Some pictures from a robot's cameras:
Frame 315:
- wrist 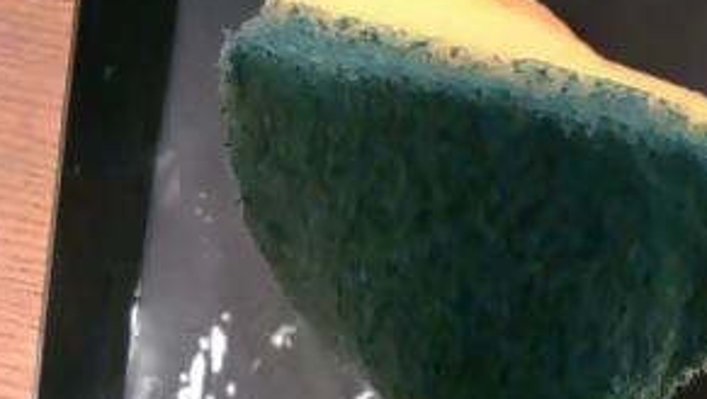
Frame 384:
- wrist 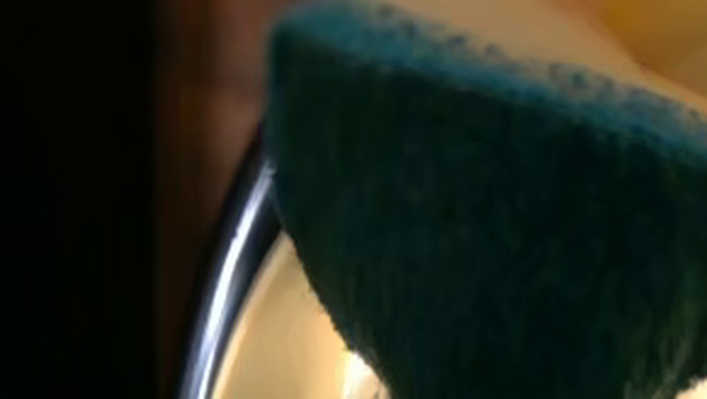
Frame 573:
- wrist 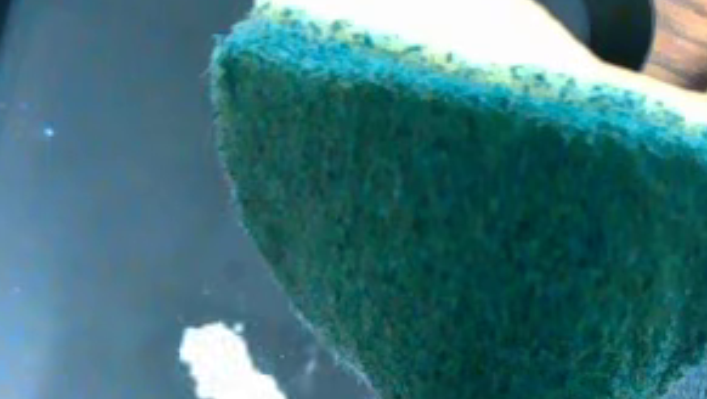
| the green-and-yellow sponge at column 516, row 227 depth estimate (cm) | 6.0 |
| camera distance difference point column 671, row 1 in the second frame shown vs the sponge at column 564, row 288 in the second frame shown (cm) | 2.7 |
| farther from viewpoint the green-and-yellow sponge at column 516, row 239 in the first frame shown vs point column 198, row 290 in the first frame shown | point column 198, row 290 in the first frame shown |
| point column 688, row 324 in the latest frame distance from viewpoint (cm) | 6.4 |
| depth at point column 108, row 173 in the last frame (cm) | 26.8 |
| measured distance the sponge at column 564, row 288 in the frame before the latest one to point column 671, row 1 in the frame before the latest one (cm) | 4.7 |
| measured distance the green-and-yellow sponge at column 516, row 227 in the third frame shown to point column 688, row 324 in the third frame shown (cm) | 1.9 |
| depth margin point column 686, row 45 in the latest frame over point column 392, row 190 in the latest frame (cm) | 19.3 |
